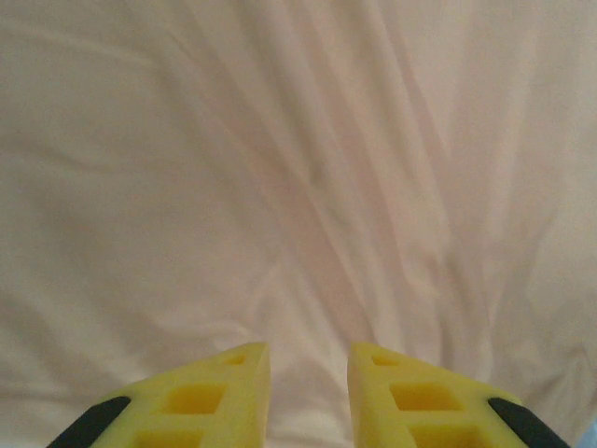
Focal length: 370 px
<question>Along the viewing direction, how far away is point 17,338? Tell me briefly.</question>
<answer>11.4cm, roughly.</answer>
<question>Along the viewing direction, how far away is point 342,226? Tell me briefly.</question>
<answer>16.6cm, roughly.</answer>
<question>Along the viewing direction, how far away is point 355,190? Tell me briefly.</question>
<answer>16.7cm, roughly.</answer>
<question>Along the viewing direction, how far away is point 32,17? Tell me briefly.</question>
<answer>10.7cm, roughly.</answer>
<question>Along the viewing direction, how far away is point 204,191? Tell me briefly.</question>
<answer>13.6cm, roughly.</answer>
